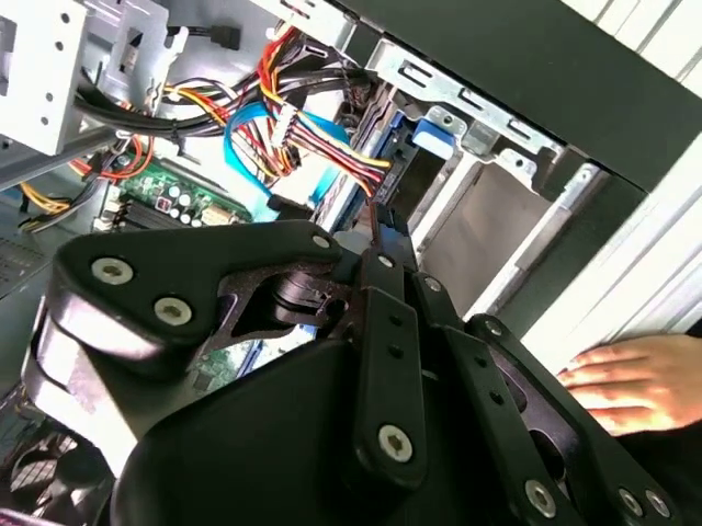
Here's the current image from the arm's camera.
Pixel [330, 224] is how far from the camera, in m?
about 0.206 m
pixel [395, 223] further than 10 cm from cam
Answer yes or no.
yes
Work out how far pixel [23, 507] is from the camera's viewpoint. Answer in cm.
about 30.8 cm
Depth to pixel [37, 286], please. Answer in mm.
about 321 mm
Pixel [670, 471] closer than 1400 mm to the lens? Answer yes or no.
yes
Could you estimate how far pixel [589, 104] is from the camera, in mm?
about 156 mm
